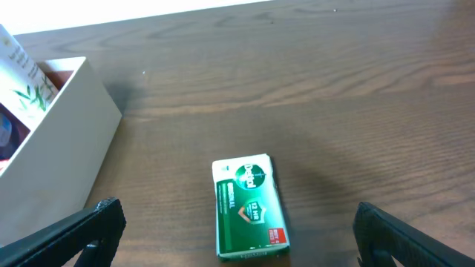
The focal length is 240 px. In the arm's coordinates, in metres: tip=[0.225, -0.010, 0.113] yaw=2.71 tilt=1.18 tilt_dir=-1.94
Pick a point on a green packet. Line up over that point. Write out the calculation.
Green packet: pixel (249, 208)
Spot straight below the gripper: below the picture
Error right in the picture ≈ -0.002 m
Error up in the picture ≈ 0.050 m
Picture right, in the arm's axes = (cos(yaw), sin(yaw)) = (cos(2.71), sin(2.71)) = (-0.908, 0.418)
Picture up, in the arm's axes = (-sin(yaw), cos(yaw)) = (-0.418, -0.908)
Move = error right × picture right + error up × picture up = -0.002 × (-0.908, 0.418) + 0.050 × (-0.418, -0.908) = (-0.019, -0.046) m
Target = tip + move = (0.225, -0.010) + (-0.019, -0.046) = (0.206, -0.056) m
Length of the move = √((-0.019)² + (-0.046)²) = 0.050 m
Lined up before moving (within 0.02 m)? 0.050 ≥ 0.02, so no
